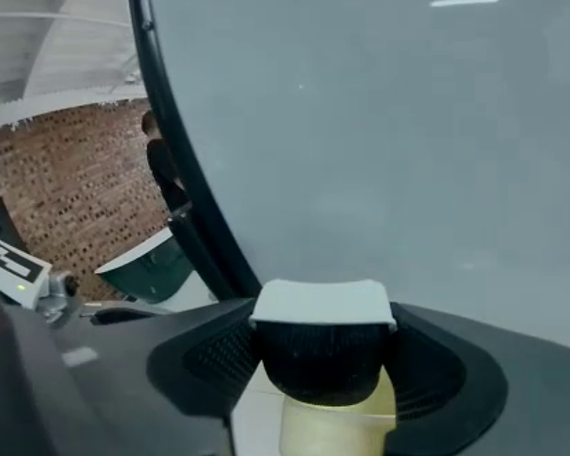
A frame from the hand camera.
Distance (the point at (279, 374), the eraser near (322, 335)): 3.2cm
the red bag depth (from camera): Red bag not visible
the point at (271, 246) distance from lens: 11.8cm
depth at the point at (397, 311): 7.4cm
